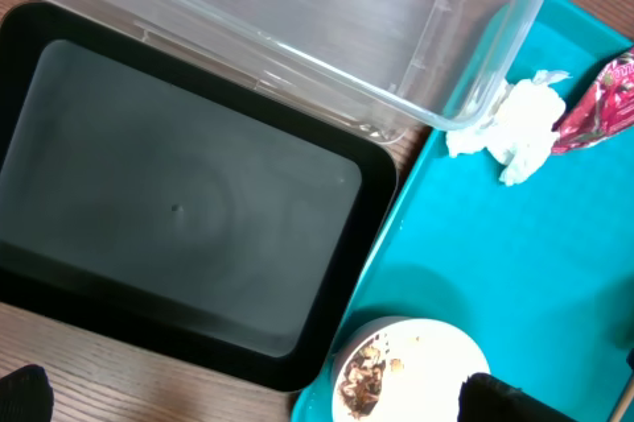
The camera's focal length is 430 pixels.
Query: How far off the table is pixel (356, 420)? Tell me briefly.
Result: Pixel (356, 420) is 2.7 centimeters above the table.
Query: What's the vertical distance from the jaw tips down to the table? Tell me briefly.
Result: The tool tip's height over the table is 23.4 centimeters.
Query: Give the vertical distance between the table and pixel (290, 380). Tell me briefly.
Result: Pixel (290, 380) is 2.2 centimeters above the table.
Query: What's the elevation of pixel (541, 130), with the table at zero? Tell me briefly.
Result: Measured up from the table, pixel (541, 130) is at 3.4 centimeters.
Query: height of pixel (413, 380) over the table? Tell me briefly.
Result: Relative to the table, the height of pixel (413, 380) is 1.8 centimeters.
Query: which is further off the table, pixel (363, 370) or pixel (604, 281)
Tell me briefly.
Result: Of pixel (363, 370) and pixel (604, 281), pixel (363, 370) is higher.
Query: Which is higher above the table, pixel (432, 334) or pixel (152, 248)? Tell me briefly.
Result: Of pixel (432, 334) and pixel (152, 248), pixel (432, 334) is higher.
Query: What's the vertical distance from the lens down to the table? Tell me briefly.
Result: The lens's height over the table is 32.4 centimeters.
